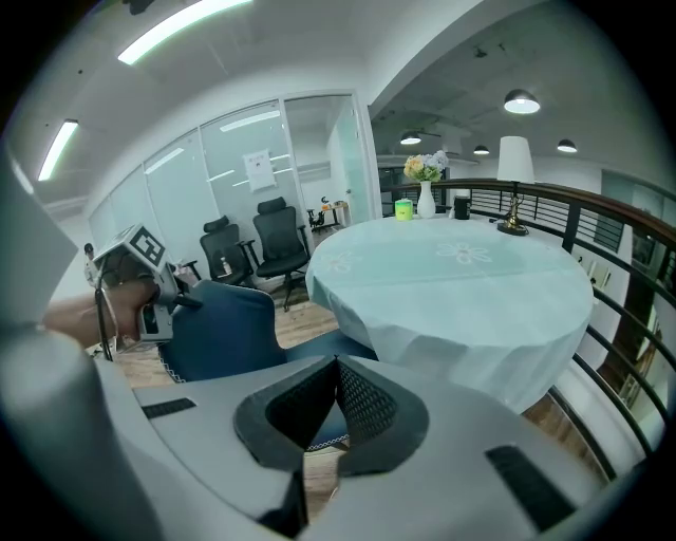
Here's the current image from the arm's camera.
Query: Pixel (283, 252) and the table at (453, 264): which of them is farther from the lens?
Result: pixel (283, 252)
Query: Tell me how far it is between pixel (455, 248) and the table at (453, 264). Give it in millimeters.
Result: 113 millimeters
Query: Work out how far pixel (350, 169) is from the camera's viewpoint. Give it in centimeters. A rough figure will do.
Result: 234 centimeters
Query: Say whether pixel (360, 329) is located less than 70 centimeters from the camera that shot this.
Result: yes
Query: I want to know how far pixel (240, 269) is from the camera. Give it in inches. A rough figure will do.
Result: 62 inches
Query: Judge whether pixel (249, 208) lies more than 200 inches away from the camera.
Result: no
